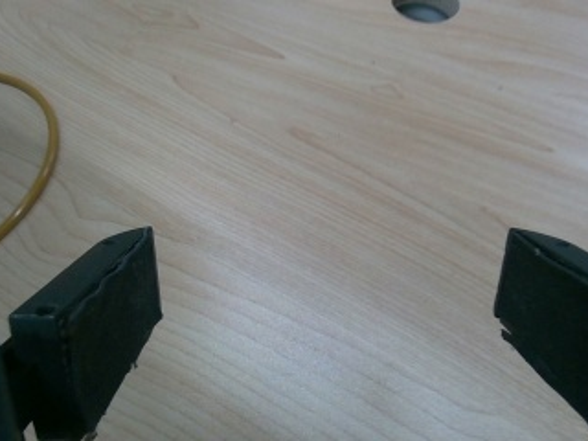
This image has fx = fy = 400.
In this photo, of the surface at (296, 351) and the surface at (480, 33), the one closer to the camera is the surface at (296, 351).
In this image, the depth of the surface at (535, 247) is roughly eight centimetres.
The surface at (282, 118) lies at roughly twenty-four centimetres from the camera.
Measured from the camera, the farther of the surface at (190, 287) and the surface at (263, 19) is the surface at (263, 19).
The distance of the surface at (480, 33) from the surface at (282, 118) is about sixteen centimetres.
